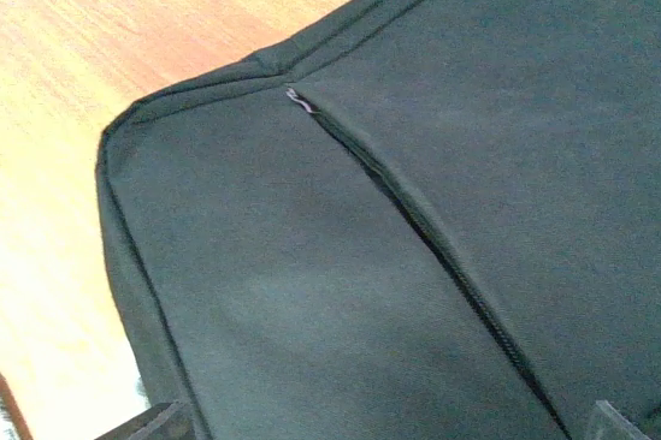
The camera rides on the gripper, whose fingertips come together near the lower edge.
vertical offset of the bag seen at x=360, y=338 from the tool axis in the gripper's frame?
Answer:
down: 1.0 inches
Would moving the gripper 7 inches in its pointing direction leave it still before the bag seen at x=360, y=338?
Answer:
no
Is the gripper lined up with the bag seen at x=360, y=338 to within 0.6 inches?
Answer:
no
